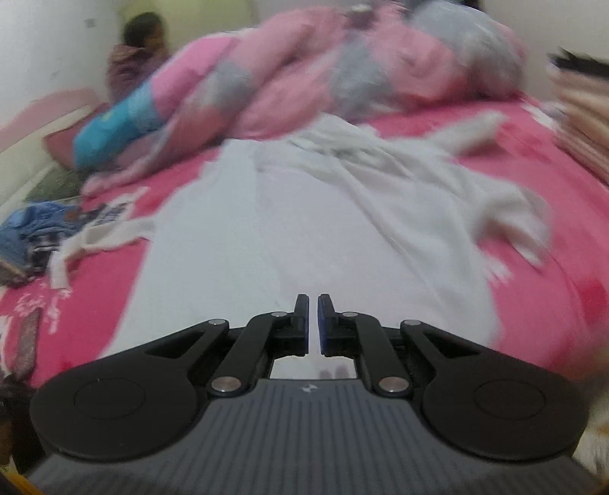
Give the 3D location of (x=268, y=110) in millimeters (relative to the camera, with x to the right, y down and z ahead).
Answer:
(-105, -330, 698)

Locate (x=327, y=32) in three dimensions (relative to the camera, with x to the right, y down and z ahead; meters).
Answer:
(0.061, -0.636, 0.729)

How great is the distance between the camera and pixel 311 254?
293 millimetres

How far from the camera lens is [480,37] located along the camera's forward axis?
475mm

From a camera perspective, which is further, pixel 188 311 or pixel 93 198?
pixel 93 198

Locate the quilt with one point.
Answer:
(324, 76)

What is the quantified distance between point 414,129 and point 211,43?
0.699 m

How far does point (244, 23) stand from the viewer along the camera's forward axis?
169.4 centimetres

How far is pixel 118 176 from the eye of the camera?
769 millimetres

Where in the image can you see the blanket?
(552, 259)

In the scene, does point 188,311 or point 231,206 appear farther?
point 231,206

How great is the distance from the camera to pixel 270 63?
0.708 m

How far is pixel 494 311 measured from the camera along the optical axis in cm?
17.3

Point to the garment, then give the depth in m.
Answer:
(305, 236), 0.321 m

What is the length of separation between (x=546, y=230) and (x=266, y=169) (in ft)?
1.519

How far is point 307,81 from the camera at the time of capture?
663 millimetres

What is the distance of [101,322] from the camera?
29.9 centimetres

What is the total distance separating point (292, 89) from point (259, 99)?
0.105 m

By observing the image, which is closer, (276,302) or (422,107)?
(276,302)

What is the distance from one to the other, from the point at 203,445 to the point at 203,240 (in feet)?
1.193
